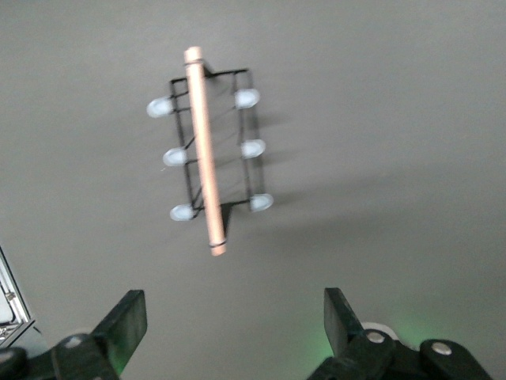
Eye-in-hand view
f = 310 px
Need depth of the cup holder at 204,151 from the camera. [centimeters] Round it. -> It's roughly 36 centimeters from the lens.
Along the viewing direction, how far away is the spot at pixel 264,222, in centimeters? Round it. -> The spot at pixel 264,222 sits about 57 centimeters away.
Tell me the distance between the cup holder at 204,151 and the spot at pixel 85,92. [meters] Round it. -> About 0.29 meters apart.
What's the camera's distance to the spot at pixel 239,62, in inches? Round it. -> Maybe 20 inches.
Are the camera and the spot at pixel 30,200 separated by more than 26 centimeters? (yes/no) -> yes
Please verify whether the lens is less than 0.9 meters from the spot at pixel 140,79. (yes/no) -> yes
